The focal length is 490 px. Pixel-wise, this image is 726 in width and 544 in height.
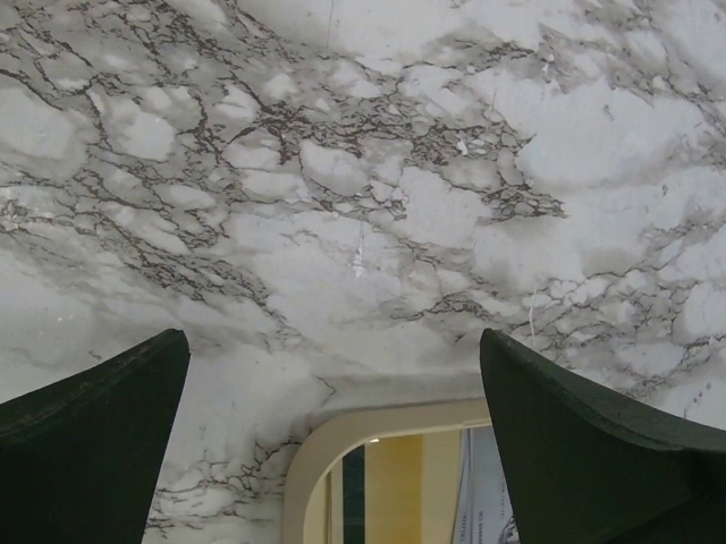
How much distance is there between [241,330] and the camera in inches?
9.42

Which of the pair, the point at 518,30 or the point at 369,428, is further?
the point at 518,30

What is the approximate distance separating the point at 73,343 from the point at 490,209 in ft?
0.767

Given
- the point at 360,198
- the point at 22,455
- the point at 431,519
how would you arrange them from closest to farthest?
the point at 22,455
the point at 360,198
the point at 431,519

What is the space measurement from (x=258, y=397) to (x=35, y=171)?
141mm

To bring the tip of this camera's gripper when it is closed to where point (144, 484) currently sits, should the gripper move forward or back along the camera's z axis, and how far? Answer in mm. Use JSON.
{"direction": "back", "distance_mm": 26}

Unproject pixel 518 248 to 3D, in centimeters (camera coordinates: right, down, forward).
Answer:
(9.8, -1.5, 31.1)

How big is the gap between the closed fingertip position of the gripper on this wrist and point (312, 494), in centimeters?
10.4

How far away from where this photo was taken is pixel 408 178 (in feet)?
0.908

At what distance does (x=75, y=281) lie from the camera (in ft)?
0.685

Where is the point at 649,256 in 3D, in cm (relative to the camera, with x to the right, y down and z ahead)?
(21.2, -1.1, 36.4)

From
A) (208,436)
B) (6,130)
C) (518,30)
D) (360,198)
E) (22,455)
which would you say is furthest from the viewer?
(518,30)

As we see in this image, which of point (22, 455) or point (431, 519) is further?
point (431, 519)

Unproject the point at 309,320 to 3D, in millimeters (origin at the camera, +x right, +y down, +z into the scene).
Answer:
(-28, 25, 254)

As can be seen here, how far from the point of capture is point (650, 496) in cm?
6.5

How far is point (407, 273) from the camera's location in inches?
10.94

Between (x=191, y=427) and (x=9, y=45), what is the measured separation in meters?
0.181

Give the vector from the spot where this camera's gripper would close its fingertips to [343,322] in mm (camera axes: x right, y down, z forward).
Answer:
(-1, 6, 113)

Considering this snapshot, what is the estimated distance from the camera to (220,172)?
9.20 inches

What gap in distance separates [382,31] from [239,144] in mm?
104

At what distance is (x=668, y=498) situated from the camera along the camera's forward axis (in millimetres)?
61

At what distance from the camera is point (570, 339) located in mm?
332

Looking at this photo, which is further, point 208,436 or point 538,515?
point 208,436

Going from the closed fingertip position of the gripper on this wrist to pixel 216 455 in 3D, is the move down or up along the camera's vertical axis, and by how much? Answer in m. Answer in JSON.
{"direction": "down", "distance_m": 0.068}

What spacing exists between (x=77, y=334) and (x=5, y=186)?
0.222ft

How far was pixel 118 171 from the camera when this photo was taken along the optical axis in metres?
0.215

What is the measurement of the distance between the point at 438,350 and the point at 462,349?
0.017 meters
